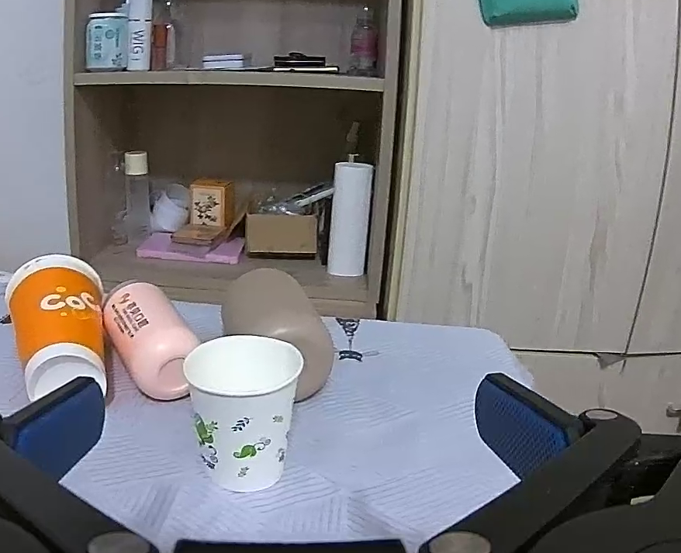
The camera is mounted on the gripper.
[INFO] camera distance the point at (x=400, y=341) minus the point at (x=559, y=544): 49.7 centimeters
[INFO] the point at (x=30, y=303) camera range: 40.5 centimeters
[INFO] lens-to-point at (x=468, y=379) distance: 49.5 centimeters
